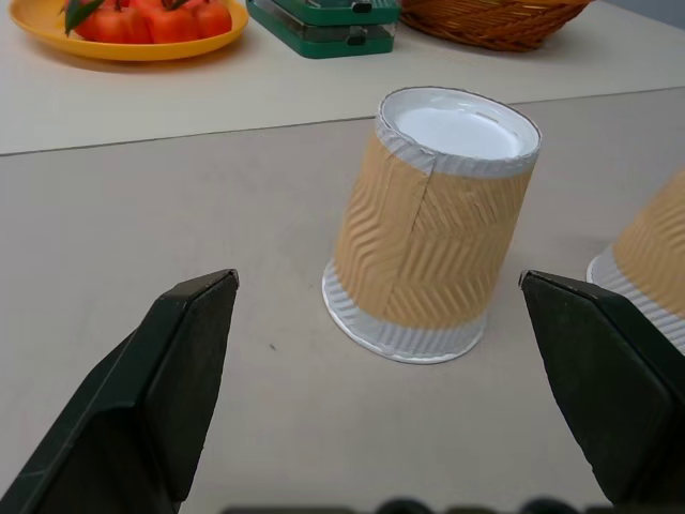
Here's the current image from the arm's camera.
What distance separates the spot at (299, 206) from the camera? Report lengths in centimeters. Use a full sentence. Answer: The spot at (299, 206) lies at roughly 23.2 centimeters from the camera.
is the spot at (349, 443) behind the spot at (559, 341) depth-wise
True or false? Answer: True.
Which one is more in the foreground, the spot at (654, 449) or the spot at (609, 162)? Use a full sentence. Answer: Weighing the spot at (654, 449) against the spot at (609, 162) for camera distance, the nearer is the spot at (654, 449).
Where along the depth axis is the spot at (392, 147), counting from the camera? Report lengths in centimeters. Use a full sentence. Answer: The distance from the camera to the spot at (392, 147) is 13.7 centimeters.
Where along the depth axis is the spot at (568, 326), counting from the camera? Report lengths in centimeters. Answer in a sentence. Answer: The distance from the camera to the spot at (568, 326) comes out to 8.3 centimeters.
